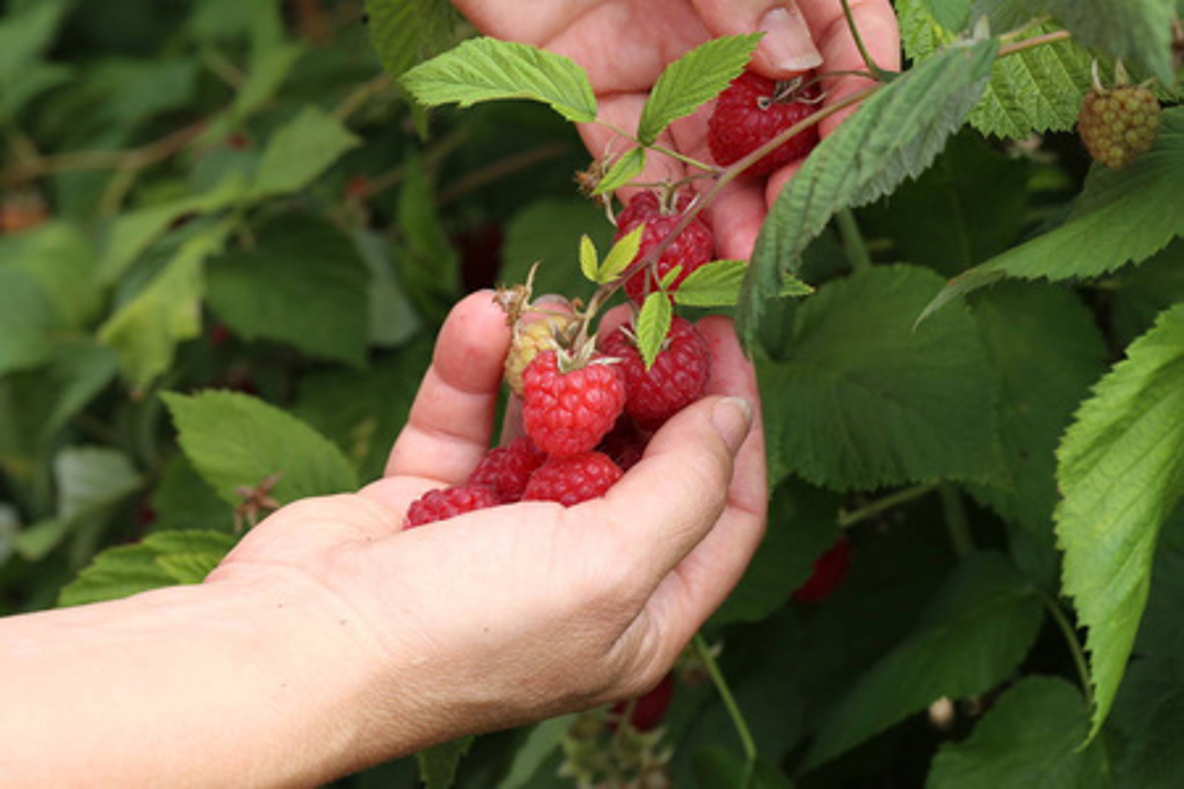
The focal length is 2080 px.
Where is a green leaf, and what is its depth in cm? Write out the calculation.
Location: (866, 161)
Opposite edges: (740, 324), (987, 40)
Span in the image = √((987 - 740)² + (324 - 40)²) = 376 px
Real span ≈ 7.5 cm
Distance = focal length × real span / span in the image = 2080 × 7.5 / 376 = 41.5 cm
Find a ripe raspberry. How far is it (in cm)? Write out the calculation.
Location: (761, 122)
Opposite edges: (709, 138), (816, 106)
Span in the image = √((816 - 709)² + (138 - 106)²) = 112 px
Real span ≈ 2.8 cm
Distance = focal length × real span / span in the image = 2080 × 2.8 / 112 = 52.0 cm
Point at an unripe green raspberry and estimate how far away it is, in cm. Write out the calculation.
Location: (1119, 124)
Opposite edges: (1090, 153), (1151, 90)
Span in the image = √((1151 - 1090)² + (153 - 90)²) = 88 px
Real span ≈ 1.9 cm
Distance = focal length × real span / span in the image = 2080 × 1.9 / 88 = 44.9 cm
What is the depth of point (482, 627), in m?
0.459
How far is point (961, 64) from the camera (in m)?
0.412
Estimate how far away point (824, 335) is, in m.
0.567
